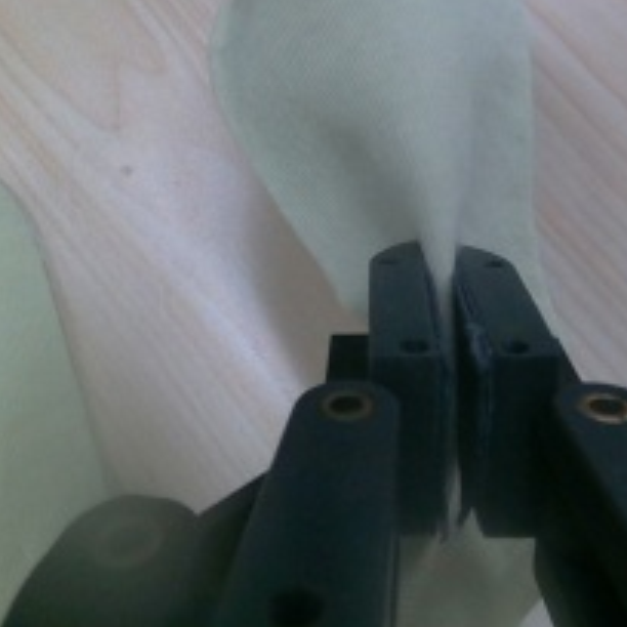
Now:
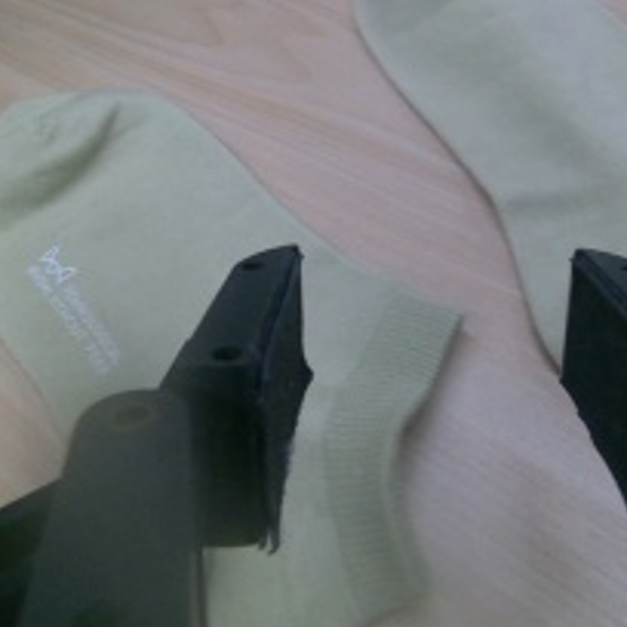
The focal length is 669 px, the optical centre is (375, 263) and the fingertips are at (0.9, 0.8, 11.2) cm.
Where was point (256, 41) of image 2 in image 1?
[159, 145]
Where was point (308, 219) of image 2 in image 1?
[107, 443]
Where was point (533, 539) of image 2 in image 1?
out of view
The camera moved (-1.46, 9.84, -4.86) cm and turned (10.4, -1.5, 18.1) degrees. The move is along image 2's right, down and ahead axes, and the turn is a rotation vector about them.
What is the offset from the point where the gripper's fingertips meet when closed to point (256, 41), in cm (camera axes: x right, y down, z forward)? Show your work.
In image 1: (159, 145)
Lens distortion: small
Corrected for the turn = (159, 145) rotated by (-10.4, 1.5, -18.1) degrees = (173, 335)
Disparity in y = 335 - 41 = 294 px
Pixels from centre = 335 - 263 = 72 px
Depth = (focal length × move down - pixels from centre × move ahead) / disparity = (669 × 9.84 - 72 × (-4.86)) / 294 = (6582.96 - (-349.92)) / 294 = 6932.88 / 294 = 23.6 cm
Right of the camera = (x - centre x) × depth / focal length = (256 - 375) × 23.6 / 669 = -4.2 cm
Down from the camera = (y - centre y) × depth / focal length = (41 - 263) × 23.6 / 669 = -7.8 cm
From the fingertips = (right, down, depth) - fingertips = (-4.2, -7.8, 23.6) - (0.9, 0.8, 11.2) = (-5.1, -8.6, 12.4) cm
Would closing now pinch that exact spot? no
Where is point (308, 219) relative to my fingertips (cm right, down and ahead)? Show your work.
In image 1: (107, 443)
Lens distortion: small
Corrected for the turn = (107, 443) rotated by (-10.4, 1.5, -18.1) degrees = (200, 657)
Disparity in y = 657 - 219 = 438 px
Pixels from centre = 657 - 263 = 394 px
Depth = (focal length × move down - pixels from centre × move ahead) / disparity = (669 × 9.84 - 394 × (-4.86)) / 438 = (6582.96 - (-1914.84)) / 438 = 8497.8 / 438 = 19.4 cm
Right of the camera = (x - centre x) × depth / focal length = (308 - 375) × 19.4 / 669 = -1.9 cm
Down from the camera = (y - centre y) × depth / focal length = (219 - 263) × 19.4 / 669 = -1.3 cm
From the fingertips = (right, down, depth) - fingertips = (-1.9, -1.3, 19.4) - (0.9, 0.8, 11.2) = (-2.8, -2.1, 8.2) cm
Would closing now pinch that exact spot? no
